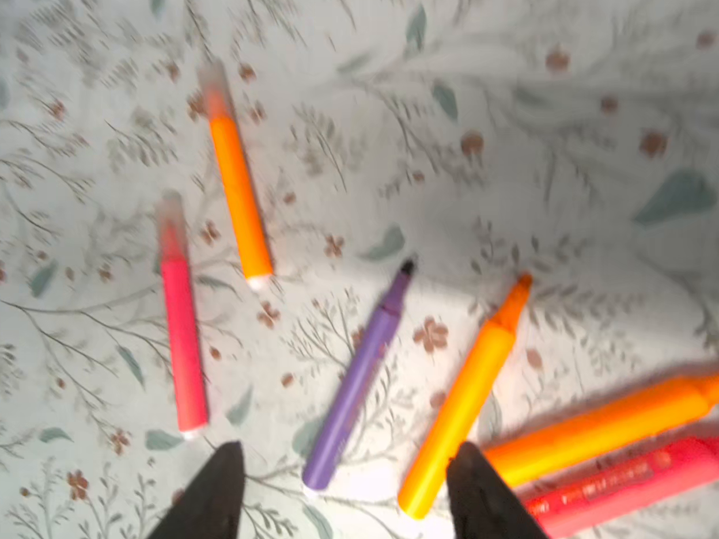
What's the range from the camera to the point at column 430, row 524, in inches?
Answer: 7.8 inches
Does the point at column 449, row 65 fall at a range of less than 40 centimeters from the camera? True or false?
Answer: true
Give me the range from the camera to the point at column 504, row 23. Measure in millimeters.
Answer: 192 millimeters
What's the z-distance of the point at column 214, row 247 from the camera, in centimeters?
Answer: 23.8 centimeters
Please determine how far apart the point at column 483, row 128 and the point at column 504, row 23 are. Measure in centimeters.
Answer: 5.2 centimeters
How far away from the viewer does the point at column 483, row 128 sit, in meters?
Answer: 0.194 meters
